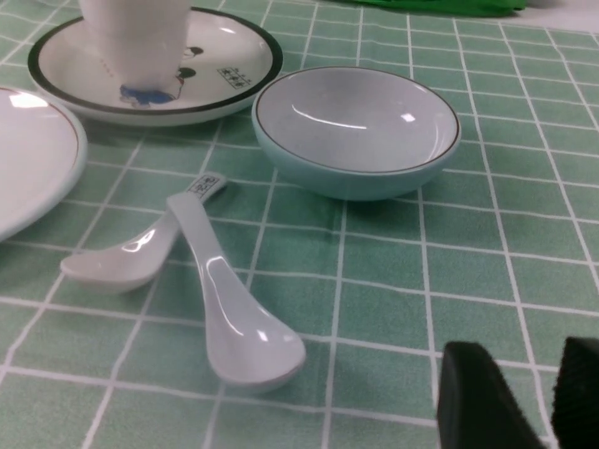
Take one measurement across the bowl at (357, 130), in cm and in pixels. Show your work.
Actual size ≈ 12.2 cm
Edges: (256, 133), (460, 133)
Size in pixels = 460 − 256 = 204 px
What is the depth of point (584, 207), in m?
0.370
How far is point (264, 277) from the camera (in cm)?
30.4
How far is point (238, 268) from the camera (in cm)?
30.7
